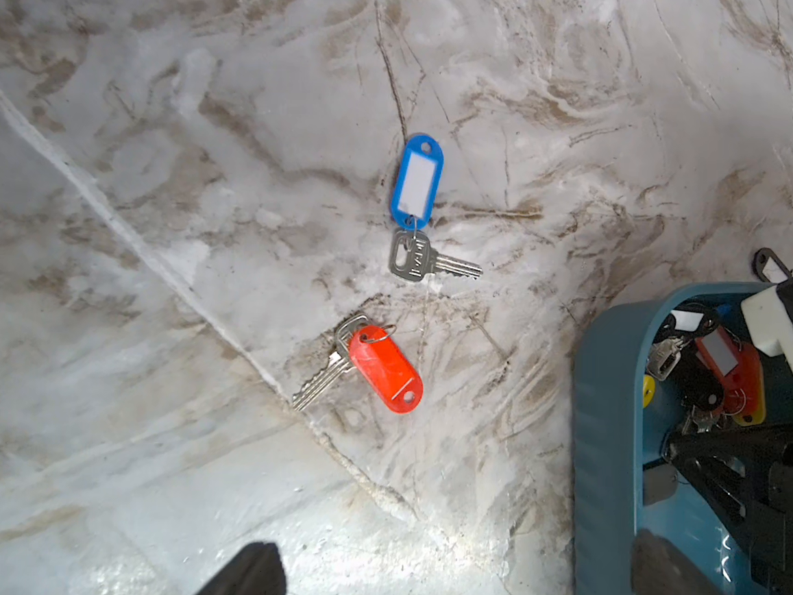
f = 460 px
**Measure the sideways offset of the blue-tagged key located at (422,155) from the jaws. In inches, please.**
0.7 left

**Measure the sideways offset of the red-tagged key located at (381,363) from the jaws. In inches, please.**
1.5 left

**quick one: wrist camera frame, up or down for the fingers to point at the blue-tagged key located at (422,155)**
up

**How far in the gripper's pointing direction does the red-tagged key located at (381,363) lie beyond the fingertips (inches)? Number only.**
5.0

**How much more forward travel do the fingers need to be level with the blue-tagged key located at (422,155) (inches)? Number only.**
7.2

